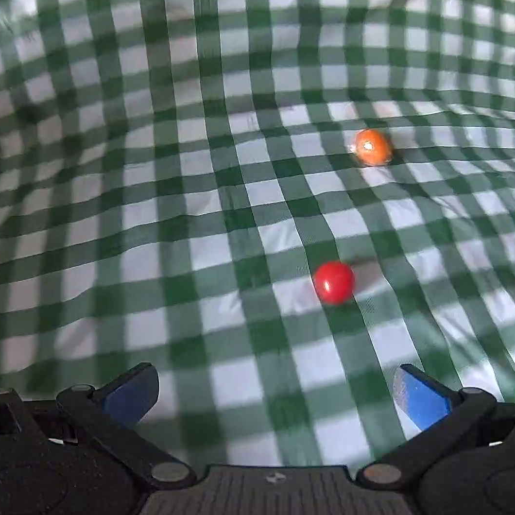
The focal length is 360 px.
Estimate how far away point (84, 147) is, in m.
0.363
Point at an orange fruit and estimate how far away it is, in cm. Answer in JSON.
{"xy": [373, 149], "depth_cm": 35.0}
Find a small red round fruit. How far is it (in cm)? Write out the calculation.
Position in the image: (333, 281)
Opposite edges: (327, 262), (341, 302)
Apparent size = √((341 − 327)² + (302 − 262)²) = 42 px
Physical size ≈ 3.3 cm
Depth = focal length × physical size ÷ apparent size = 360 × 3.3 ÷ 42 = 28.3 cm
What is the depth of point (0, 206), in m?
0.317
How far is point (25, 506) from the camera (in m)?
0.038
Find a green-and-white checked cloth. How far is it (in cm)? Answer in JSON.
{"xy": [146, 127], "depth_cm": 37.3}
